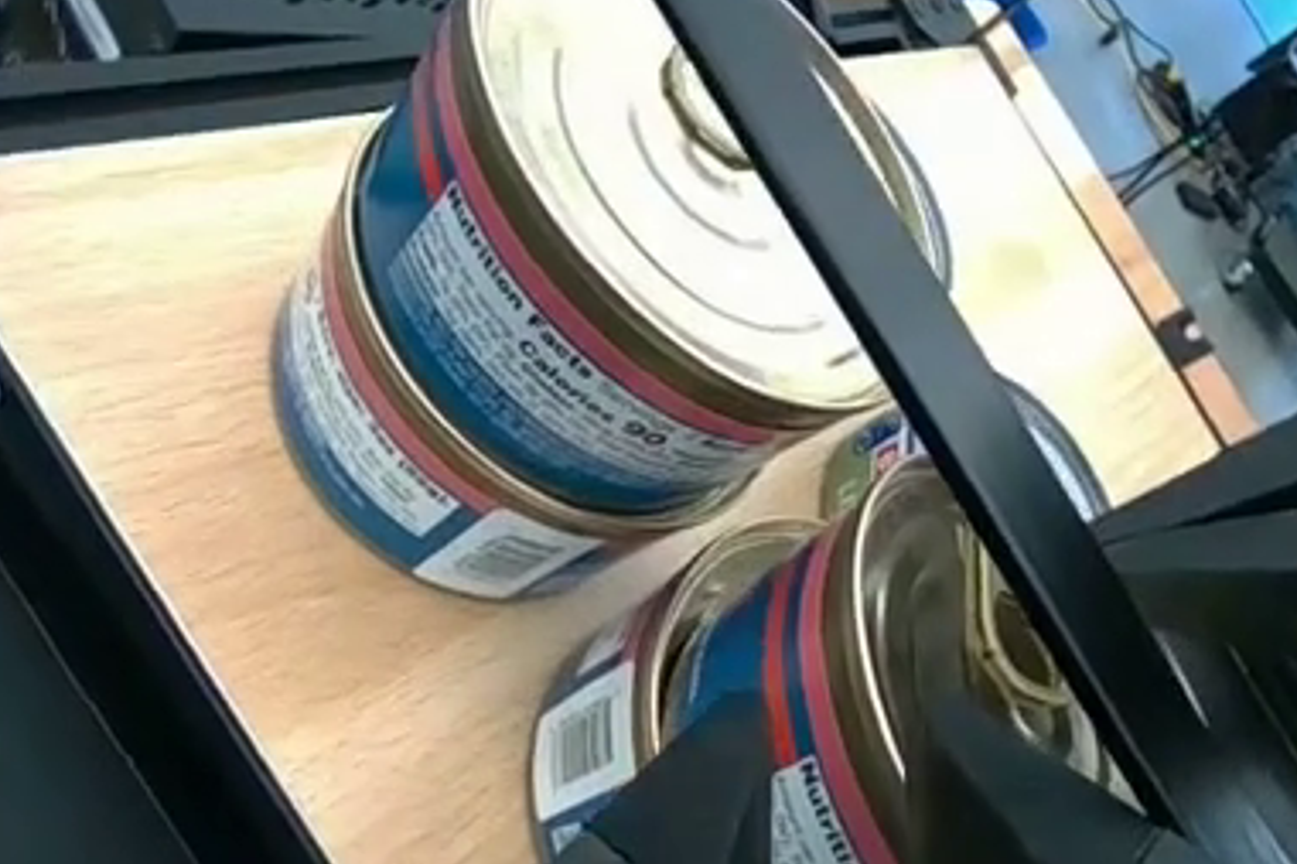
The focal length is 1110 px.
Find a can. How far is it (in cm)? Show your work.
Location: (619, 329)
Edge pixels: (438, 34), (713, 486)
Apparent size = √((713 - 438)² + (486 - 34)²) = 529 px
Physical size ≈ 7.0 cm
Depth = focal length × physical size / apparent size = 1110 × 7.0 / 529 = 14.7 cm
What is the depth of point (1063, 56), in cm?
301.9
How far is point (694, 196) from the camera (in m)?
0.152
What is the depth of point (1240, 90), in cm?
334.3
